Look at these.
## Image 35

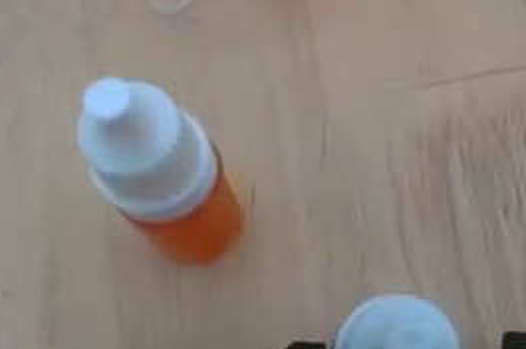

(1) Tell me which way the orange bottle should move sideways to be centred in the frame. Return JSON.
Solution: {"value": "right"}
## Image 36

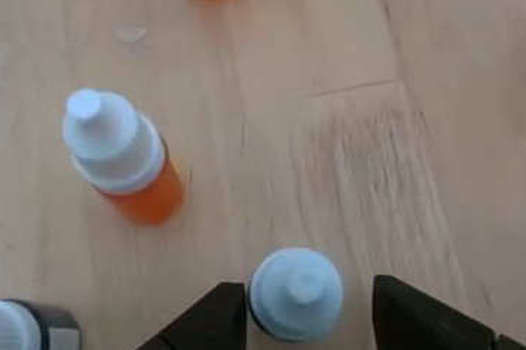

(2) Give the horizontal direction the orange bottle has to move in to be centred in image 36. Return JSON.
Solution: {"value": "right"}
